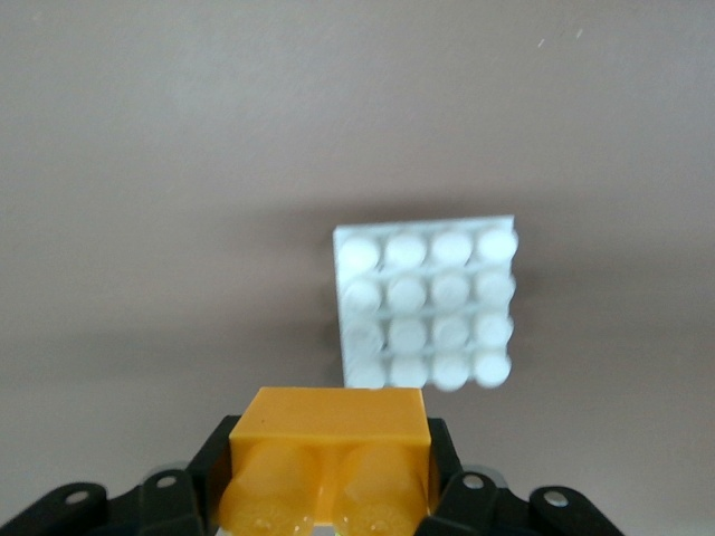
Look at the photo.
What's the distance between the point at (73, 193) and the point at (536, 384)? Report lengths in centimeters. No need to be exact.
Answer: 37 cm.
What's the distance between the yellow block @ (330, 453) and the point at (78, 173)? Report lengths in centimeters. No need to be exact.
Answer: 26 cm.
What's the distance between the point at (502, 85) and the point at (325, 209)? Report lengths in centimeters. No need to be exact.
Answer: 14 cm.
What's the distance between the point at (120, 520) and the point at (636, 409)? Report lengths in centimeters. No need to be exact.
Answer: 40 cm.
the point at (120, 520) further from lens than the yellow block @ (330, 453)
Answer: No.
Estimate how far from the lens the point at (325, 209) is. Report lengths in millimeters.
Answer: 303 mm.
